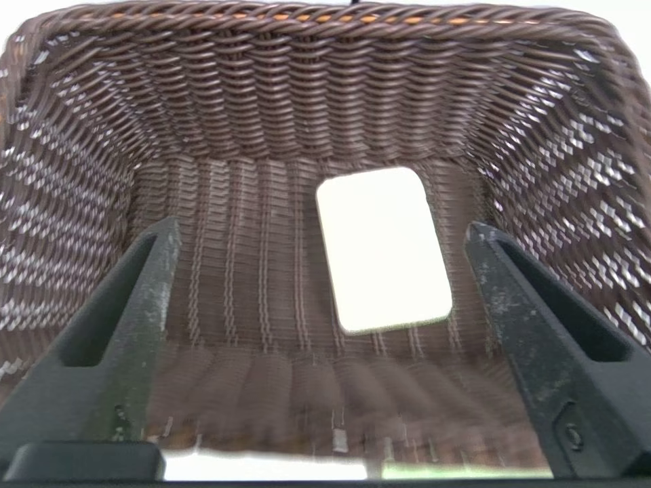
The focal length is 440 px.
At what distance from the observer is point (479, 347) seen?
259mm

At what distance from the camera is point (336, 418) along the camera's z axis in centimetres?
17.6

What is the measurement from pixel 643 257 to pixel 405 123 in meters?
0.139

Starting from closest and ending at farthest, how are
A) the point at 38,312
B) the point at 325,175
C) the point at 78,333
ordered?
the point at 78,333 < the point at 38,312 < the point at 325,175

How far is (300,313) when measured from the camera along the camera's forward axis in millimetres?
262

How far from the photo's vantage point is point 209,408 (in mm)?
175

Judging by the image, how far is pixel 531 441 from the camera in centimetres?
16.3

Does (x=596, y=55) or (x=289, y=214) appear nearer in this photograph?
(x=596, y=55)

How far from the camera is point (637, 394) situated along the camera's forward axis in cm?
7.4

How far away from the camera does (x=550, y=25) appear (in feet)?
0.704

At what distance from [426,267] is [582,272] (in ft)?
0.235

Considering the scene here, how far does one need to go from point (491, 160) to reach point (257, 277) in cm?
16.4

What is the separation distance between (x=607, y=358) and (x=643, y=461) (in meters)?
0.022

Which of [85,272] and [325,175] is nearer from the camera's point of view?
[85,272]

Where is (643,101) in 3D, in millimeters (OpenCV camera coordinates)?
(139, -63, 204)

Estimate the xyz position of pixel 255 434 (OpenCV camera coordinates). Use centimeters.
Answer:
(-2.6, 7.0, 15.8)

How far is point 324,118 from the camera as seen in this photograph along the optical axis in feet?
0.870

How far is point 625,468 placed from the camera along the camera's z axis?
69 millimetres

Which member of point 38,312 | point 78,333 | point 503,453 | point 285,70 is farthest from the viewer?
point 285,70

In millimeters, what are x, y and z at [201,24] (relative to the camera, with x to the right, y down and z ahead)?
(-60, -107, 208)

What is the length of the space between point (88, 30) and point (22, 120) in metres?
0.056

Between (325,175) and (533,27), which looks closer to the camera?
(533,27)

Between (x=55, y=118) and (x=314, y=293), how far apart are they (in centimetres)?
17.3
